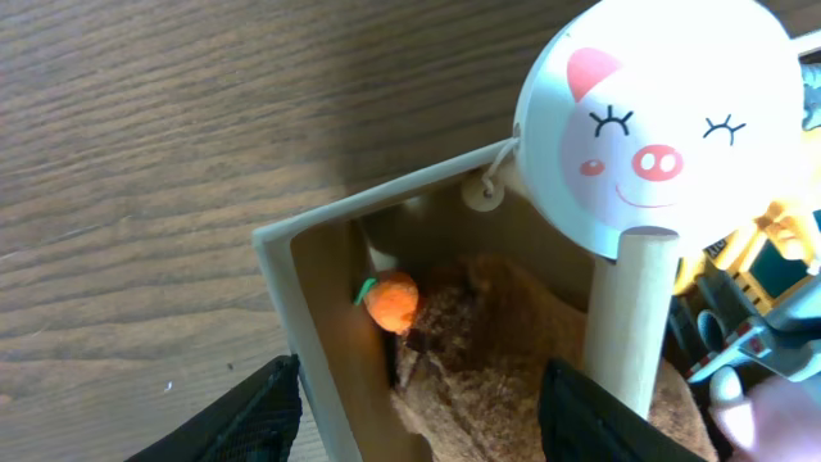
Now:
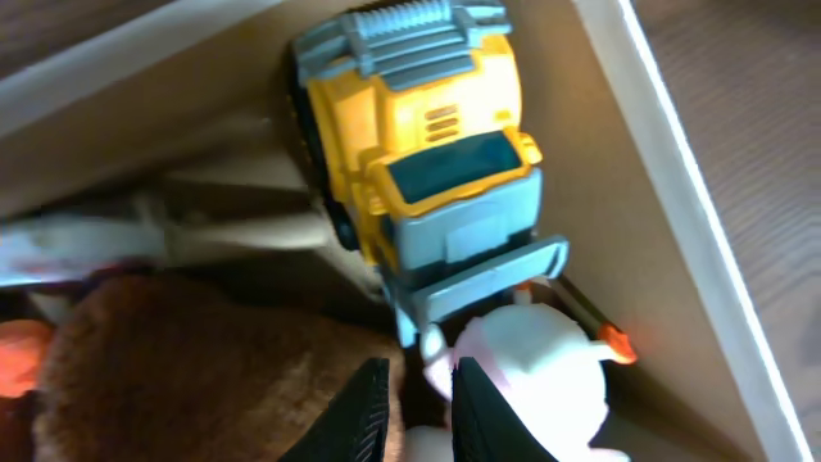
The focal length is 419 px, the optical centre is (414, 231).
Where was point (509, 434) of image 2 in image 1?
on the gripper
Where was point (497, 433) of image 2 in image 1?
on the gripper
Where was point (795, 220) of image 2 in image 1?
out of view
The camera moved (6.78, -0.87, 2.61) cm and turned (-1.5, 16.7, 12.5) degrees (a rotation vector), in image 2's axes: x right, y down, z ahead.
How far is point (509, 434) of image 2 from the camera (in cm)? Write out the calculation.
Match in image 1: it moves with the camera, so can't triangulate
Estimated depth ≈ 6.4 cm
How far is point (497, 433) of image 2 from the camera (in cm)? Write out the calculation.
Match in image 1: it moves with the camera, so can't triangulate
Estimated depth ≈ 6.3 cm
